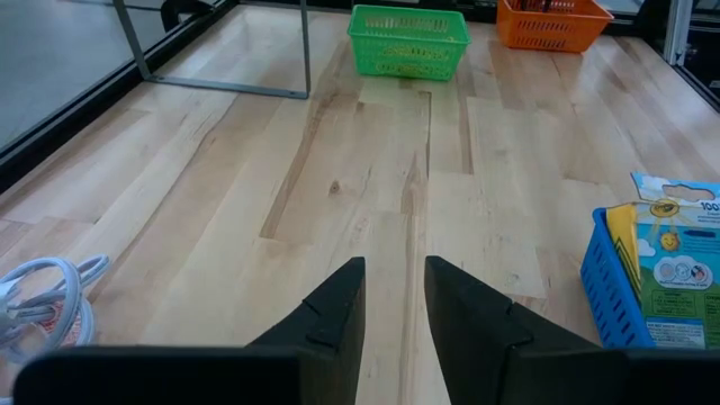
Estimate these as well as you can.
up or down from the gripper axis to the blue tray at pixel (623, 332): Down.
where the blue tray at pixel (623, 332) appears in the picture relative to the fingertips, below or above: Below.
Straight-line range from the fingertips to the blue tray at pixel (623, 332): 176 mm.
